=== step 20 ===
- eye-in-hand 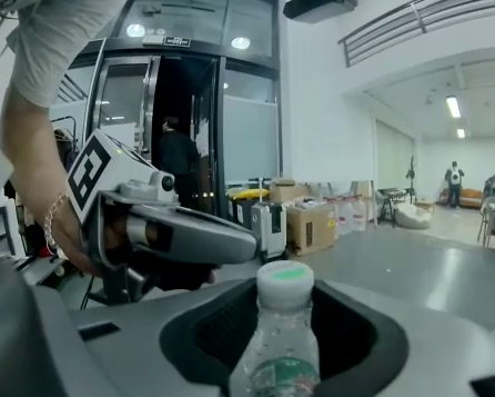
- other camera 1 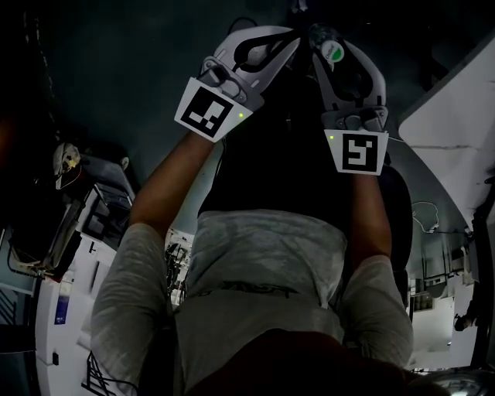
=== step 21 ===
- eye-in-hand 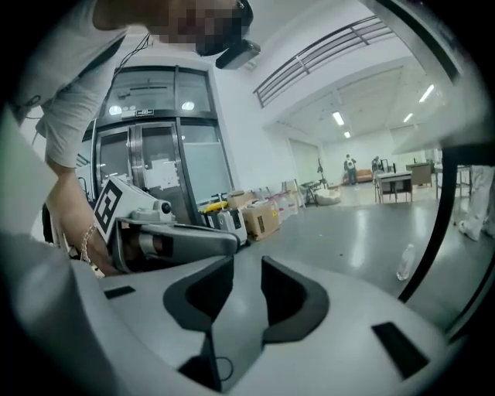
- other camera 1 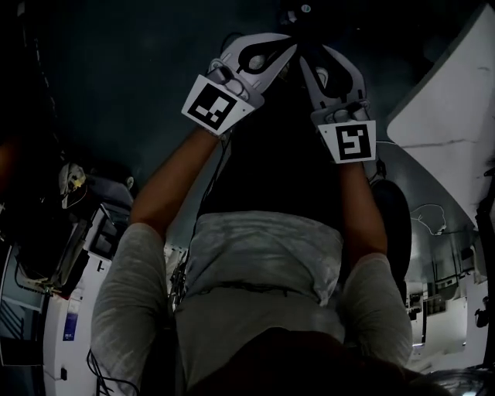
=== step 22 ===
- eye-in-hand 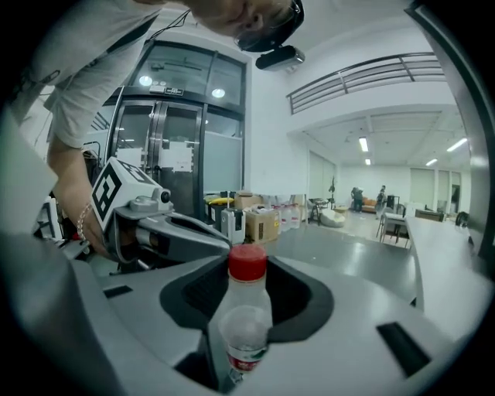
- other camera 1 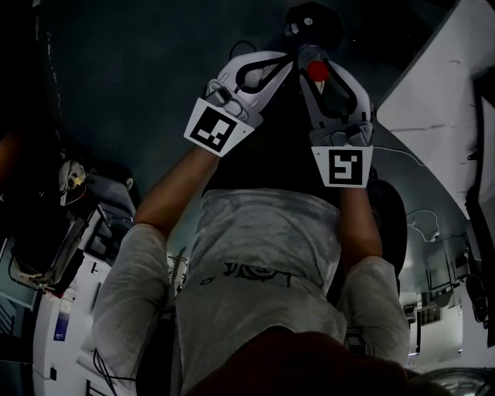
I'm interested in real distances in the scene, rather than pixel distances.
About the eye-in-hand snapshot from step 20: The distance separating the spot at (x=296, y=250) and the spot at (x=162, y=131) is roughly 2.1 m.
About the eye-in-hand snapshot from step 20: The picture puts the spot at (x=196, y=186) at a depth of 2.2 m.
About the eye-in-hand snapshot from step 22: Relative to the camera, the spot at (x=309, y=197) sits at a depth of 4.1 m.
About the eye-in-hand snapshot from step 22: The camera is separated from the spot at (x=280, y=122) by 2.7 m.
